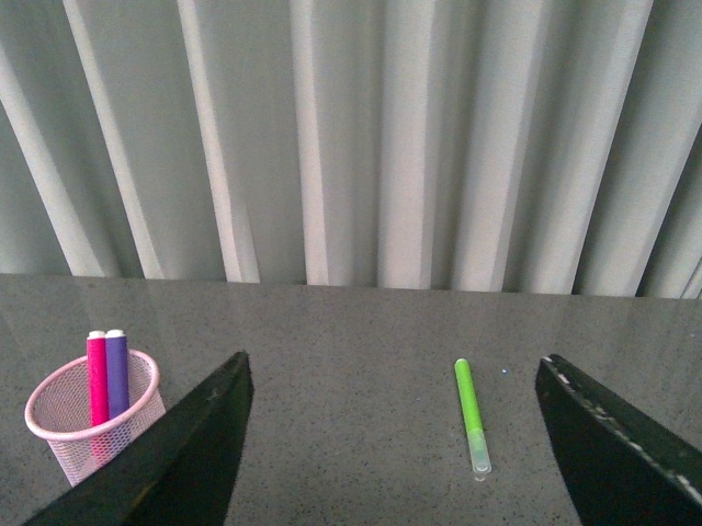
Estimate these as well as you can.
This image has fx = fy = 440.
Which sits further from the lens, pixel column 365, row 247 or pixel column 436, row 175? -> pixel column 365, row 247
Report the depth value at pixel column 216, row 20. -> 48.3 cm
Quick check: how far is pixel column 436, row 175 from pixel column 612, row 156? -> 22.7 cm
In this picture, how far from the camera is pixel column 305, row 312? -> 58.8 cm
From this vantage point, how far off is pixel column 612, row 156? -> 55.5 cm
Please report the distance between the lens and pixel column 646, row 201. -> 54.7 cm
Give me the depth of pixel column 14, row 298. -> 62.8 cm
